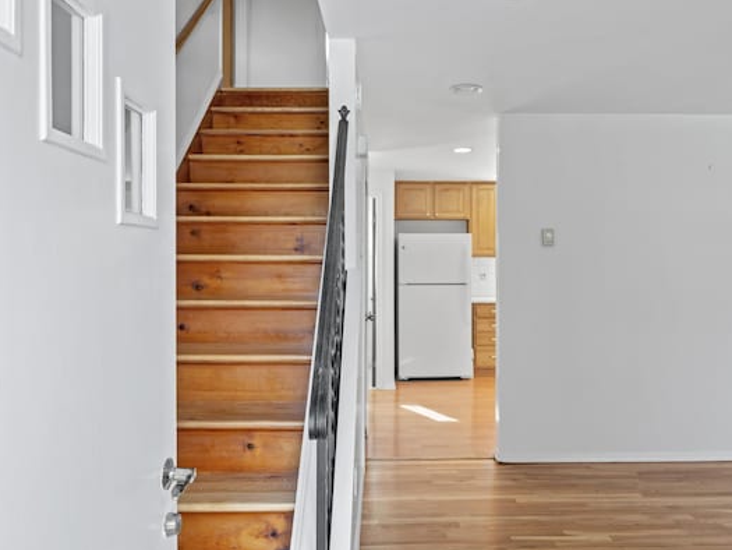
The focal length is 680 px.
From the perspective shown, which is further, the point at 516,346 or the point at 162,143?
the point at 516,346

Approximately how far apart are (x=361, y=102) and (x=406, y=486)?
2236 millimetres

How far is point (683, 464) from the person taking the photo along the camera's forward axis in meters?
4.32

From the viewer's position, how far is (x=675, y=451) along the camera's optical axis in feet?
14.4

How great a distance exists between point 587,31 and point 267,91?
2.20 m

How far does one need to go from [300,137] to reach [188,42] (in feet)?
3.69

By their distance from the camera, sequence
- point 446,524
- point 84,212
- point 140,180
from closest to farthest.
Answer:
point 84,212
point 140,180
point 446,524

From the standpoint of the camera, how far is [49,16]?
81cm

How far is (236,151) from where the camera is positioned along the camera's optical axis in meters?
3.84

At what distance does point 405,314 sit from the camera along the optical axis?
7224 millimetres

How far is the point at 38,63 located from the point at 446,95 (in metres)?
3.36

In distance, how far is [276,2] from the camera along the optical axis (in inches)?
198

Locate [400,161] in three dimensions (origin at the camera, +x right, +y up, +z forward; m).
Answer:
(0.32, 1.04, 6.28)

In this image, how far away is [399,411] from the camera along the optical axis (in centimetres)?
590

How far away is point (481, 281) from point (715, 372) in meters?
3.68

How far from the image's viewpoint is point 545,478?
4.04 m

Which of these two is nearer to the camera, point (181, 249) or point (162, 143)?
point (162, 143)

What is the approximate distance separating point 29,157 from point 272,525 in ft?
4.99

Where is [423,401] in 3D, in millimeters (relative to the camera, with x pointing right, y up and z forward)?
(532, -1170, 6333)

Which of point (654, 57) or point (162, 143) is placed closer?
point (162, 143)

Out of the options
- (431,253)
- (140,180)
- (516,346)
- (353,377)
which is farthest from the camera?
(431,253)

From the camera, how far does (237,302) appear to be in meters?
2.79

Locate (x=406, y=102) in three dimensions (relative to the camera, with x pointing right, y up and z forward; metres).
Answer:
(0.24, 1.03, 4.10)
